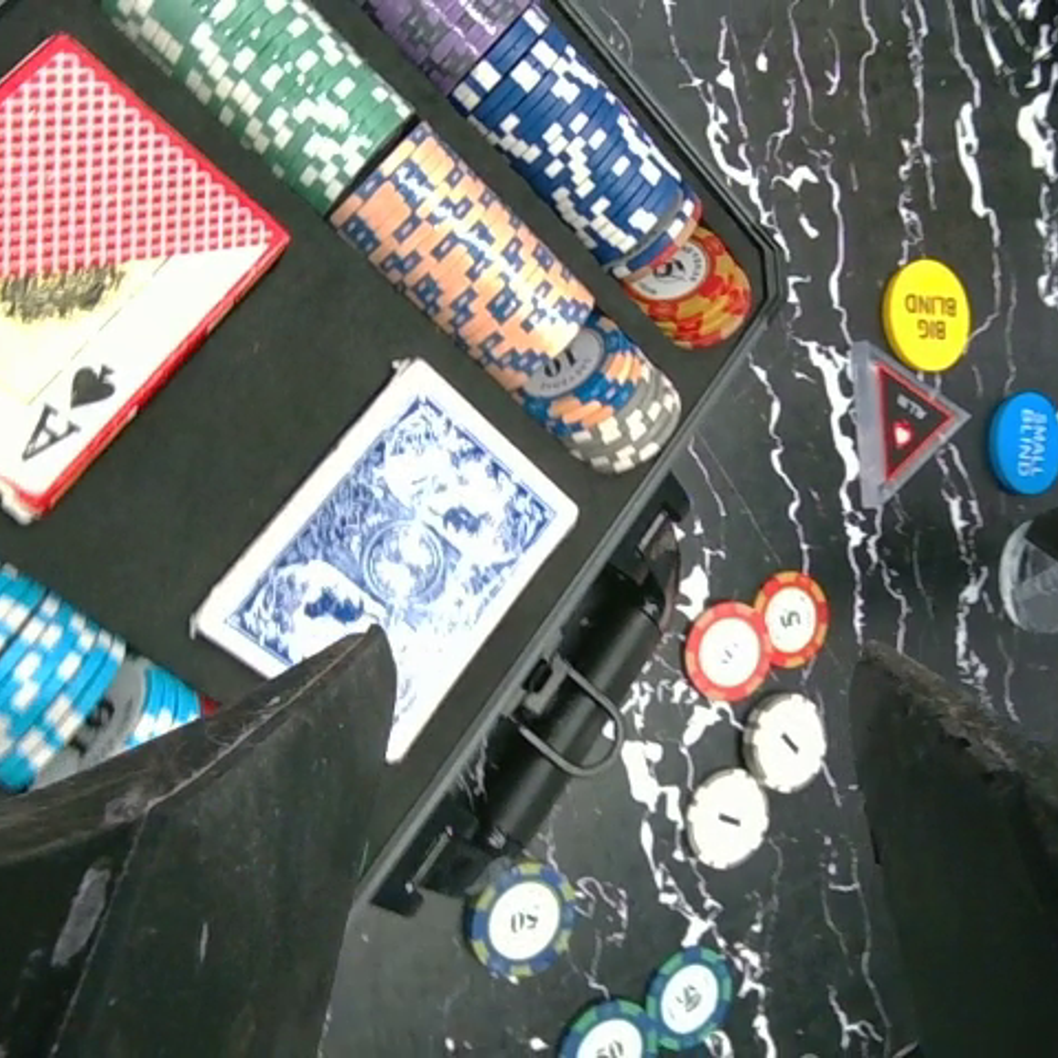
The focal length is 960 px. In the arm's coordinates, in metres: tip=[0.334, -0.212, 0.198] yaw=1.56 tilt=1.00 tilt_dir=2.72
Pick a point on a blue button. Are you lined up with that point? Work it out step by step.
Blue button: at (1026, 428)
Spot straight below the gripper: (380, 605)
Gap right in the image ≈ 0.332 m
Gap up in the image ≈ 0.072 m
Image right, in the arm's axes = (cos(yaw), sin(yaw)) = (cos(1.56), sin(1.56)) = (0.011, 1.000)
Image up, in the arm's axes = (-sin(yaw), cos(yaw)) = (-1.000, 0.011)
Move = gap right · image right + gap up · image up = 0.332 · (0.011, 1.000) + 0.072 · (-1.000, 0.011) = (-0.068, 0.333) m
New position = tip + move = (0.334, -0.212) + (-0.068, 0.333) = (0.266, 0.121) m
Length of the move = √((-0.068)² + 0.333²) = 0.340 m
Lined up (within 0.02 m)? 0.340 ≥ 0.02, so no
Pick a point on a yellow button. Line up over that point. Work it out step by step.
Yellow button: at (929, 307)
Spot straight below the gripper: (380, 605)
Gap right in the image ≈ 0.264 m
Gap up in the image ≈ 0.123 m
Image right, in the arm's axes = (cos(yaw), sin(yaw)) = (cos(1.56), sin(1.56)) = (0.011, 1.000)
Image up, in the arm's axes = (-sin(yaw), cos(yaw)) = (-1.000, 0.011)
Move = gap right · image right + gap up · image up = 0.264 · (0.011, 1.000) + 0.123 · (-1.000, 0.011) = (-0.120, 0.265) m
New position = tip + move = (0.334, -0.212) + (-0.120, 0.265) = (0.214, 0.053) m
Length of the move = √((-0.120)² + 0.265²) = 0.291 m
Lined up before the move (within 0.02 m)? 0.291 ≥ 0.02, so no
